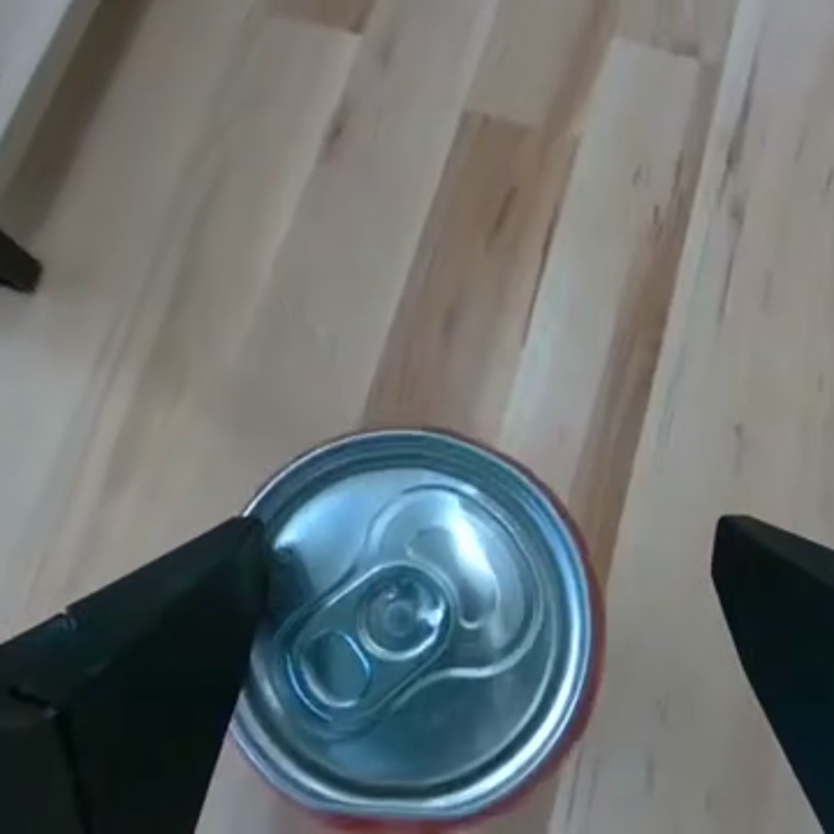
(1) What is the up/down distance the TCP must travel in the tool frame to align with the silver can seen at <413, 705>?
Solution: down: 1.7 cm
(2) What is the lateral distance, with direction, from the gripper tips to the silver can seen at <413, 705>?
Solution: left: 1.2 cm
